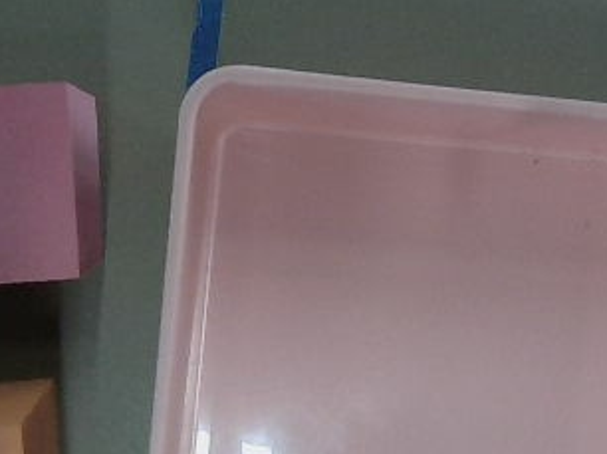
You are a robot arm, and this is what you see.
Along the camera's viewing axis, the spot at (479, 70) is 34.4 cm out.
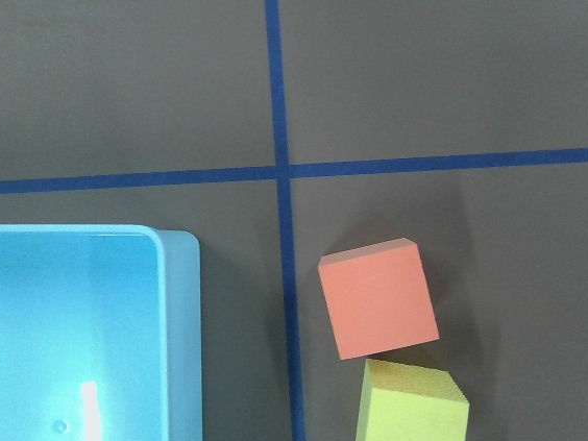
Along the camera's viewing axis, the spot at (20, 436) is 38.5 cm out.
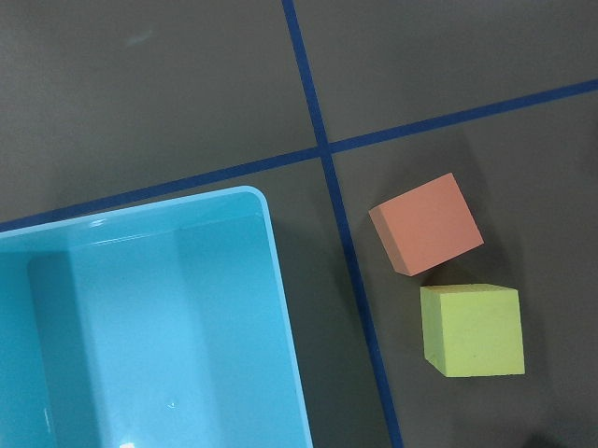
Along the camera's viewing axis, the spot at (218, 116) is 40.2 cm out.
